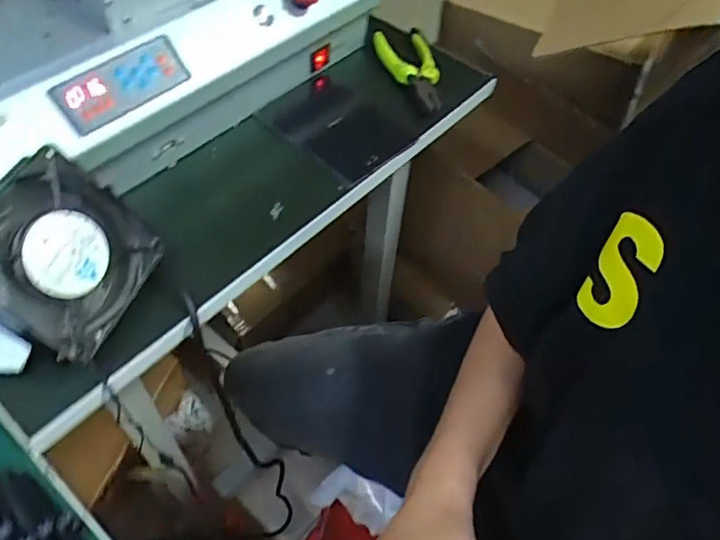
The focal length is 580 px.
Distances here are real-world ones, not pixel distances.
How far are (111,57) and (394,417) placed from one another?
0.42 metres

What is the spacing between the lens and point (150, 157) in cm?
54.0

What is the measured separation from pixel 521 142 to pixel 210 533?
907 millimetres

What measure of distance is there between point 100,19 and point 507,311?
41.4 cm

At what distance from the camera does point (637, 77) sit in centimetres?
100.3

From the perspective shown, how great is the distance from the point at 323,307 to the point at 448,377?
703 millimetres

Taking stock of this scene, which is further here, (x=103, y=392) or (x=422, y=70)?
(x=422, y=70)

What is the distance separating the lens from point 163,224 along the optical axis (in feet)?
1.68

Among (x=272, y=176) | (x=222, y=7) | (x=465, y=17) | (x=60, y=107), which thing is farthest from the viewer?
(x=465, y=17)

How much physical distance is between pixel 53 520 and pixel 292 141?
41.8 cm

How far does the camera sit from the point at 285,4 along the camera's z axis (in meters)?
0.55

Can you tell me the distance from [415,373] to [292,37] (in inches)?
13.92

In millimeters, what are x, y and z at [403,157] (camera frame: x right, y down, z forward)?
(45, -117, 600)

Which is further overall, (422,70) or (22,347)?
(422,70)

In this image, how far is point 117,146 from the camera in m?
0.50

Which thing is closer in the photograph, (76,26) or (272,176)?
(76,26)

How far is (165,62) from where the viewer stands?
50.3 cm

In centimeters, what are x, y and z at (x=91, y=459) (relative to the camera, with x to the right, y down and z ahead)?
(-46.1, 32.5, 99.4)

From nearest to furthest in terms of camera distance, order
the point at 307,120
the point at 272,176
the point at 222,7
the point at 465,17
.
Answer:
the point at 222,7 < the point at 272,176 < the point at 307,120 < the point at 465,17

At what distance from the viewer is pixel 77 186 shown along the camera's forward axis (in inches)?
17.53

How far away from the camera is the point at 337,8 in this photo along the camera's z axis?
1.903 feet

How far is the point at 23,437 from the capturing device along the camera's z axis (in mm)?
413

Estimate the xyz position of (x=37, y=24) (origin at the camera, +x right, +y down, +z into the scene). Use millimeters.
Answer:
(-277, -211, 498)
